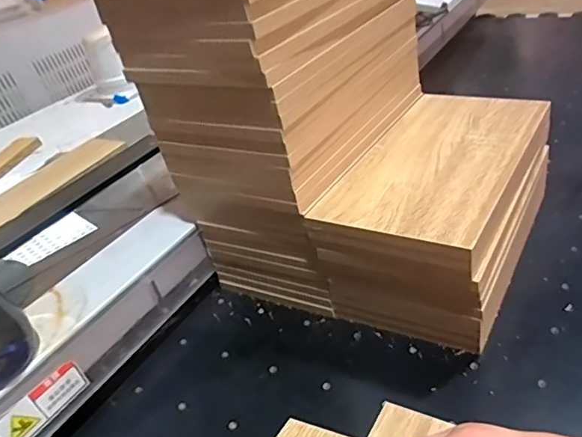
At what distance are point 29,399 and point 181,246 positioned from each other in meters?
0.248

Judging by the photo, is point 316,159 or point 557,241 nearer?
point 316,159

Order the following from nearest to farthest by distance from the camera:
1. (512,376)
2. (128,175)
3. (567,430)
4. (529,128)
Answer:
(567,430), (512,376), (529,128), (128,175)

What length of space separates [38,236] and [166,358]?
10.99 inches

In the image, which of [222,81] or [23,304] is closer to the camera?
[222,81]

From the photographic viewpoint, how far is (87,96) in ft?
4.296

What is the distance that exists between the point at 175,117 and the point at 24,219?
15.07 inches

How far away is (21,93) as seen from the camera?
245.0 cm

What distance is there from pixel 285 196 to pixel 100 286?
263 millimetres

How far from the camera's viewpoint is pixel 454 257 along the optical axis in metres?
0.494

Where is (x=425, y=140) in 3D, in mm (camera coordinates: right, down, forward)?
(185, -105, 684)

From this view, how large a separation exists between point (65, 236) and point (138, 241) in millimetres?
135

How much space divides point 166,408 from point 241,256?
0.212m

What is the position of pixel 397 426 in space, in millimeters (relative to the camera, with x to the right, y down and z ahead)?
(110, 214, 504)

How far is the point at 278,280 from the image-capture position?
698 mm

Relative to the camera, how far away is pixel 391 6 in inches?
27.31

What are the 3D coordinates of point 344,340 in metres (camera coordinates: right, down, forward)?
(0.070, 0.155, 0.639)

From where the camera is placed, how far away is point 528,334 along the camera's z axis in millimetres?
573

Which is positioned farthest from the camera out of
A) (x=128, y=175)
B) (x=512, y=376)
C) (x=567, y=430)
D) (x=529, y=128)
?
(x=128, y=175)

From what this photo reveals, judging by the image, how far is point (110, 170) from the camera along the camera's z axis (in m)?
0.938

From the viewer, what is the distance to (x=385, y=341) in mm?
621

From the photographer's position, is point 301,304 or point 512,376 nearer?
point 512,376

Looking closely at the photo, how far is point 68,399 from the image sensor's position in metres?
0.598
